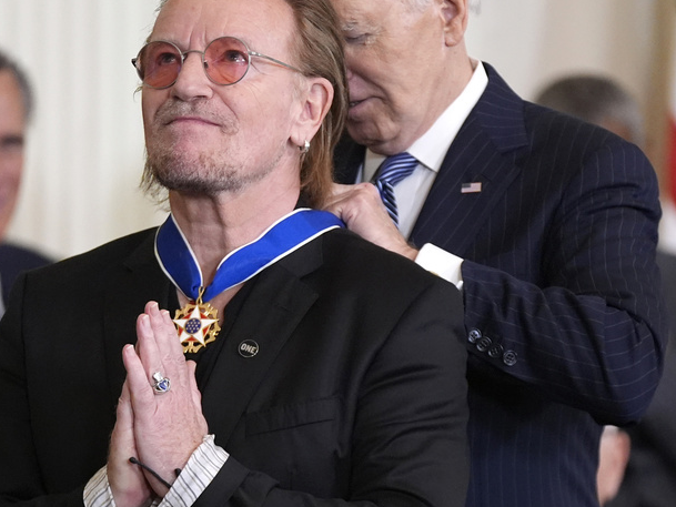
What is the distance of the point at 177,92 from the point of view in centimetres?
414

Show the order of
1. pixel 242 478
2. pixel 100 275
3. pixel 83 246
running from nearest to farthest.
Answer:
pixel 242 478
pixel 100 275
pixel 83 246

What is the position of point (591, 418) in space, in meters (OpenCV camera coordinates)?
(0.44, 0.28, 4.84)

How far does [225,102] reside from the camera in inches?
164

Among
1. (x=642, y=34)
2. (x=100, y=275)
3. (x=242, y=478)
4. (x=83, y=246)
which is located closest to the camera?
(x=242, y=478)

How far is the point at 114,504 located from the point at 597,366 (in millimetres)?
846

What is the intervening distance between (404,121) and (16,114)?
341 cm

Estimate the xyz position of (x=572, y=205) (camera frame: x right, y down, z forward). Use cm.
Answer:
(39, -8, 463)

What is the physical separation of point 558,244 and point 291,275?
22.8 inches

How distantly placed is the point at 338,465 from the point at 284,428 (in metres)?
0.09

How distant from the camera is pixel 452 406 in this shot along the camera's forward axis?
409 cm

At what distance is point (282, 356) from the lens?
413cm

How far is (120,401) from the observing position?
3.75 metres

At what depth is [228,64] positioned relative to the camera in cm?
419

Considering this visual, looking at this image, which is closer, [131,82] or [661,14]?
[131,82]

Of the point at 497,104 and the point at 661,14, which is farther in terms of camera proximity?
the point at 661,14

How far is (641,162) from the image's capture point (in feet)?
15.7

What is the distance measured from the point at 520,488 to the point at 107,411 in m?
0.75

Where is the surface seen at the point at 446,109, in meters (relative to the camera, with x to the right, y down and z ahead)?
(0.20, -0.26, 5.04)

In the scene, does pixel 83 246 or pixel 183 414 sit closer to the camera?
pixel 183 414

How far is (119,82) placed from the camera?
9996 millimetres

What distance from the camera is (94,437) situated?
4.19 metres

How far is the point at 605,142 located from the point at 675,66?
7302mm
